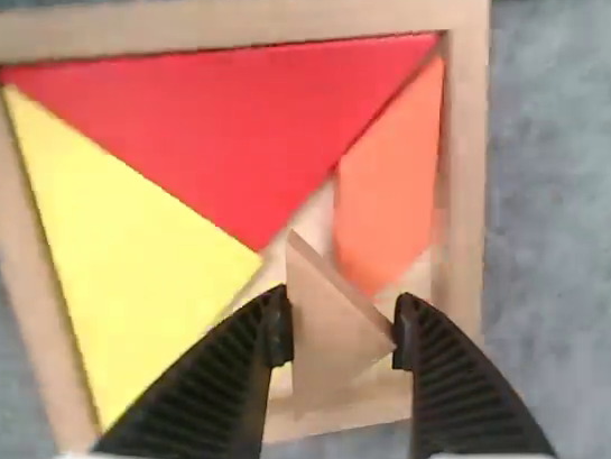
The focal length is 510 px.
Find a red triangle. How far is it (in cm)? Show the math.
Position in the image: (240, 131)
Edges: (217, 52), (231, 234)
Size in the image = sqrt((231 - 217)**2 + (234 - 52)**2) = 183 px
Physical size ~ 4.6 cm
Depth = focal length * physical size / size in the image = 510 * 4.6 / 183 = 12.8 cm
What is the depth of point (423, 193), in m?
0.146
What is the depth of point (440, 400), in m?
0.091
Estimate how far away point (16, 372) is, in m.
0.143
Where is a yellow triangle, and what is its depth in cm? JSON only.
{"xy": [147, 272], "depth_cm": 13.5}
